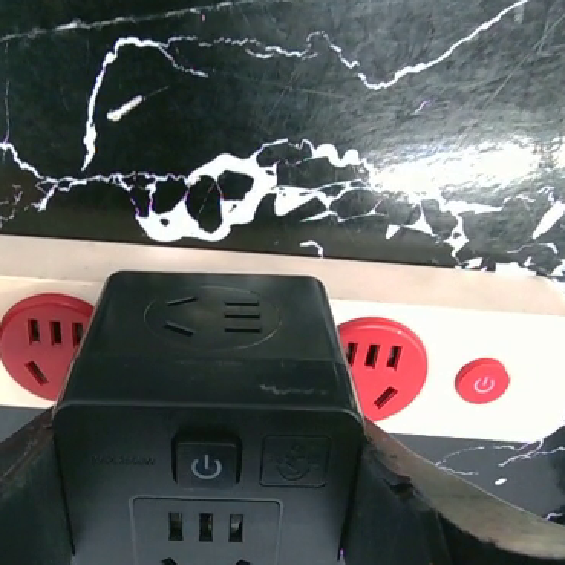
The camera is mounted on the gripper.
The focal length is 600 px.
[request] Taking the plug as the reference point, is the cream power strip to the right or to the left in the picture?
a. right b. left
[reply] a.
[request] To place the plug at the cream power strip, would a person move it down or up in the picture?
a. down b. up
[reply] b.
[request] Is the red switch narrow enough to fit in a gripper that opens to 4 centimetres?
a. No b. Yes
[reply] b.
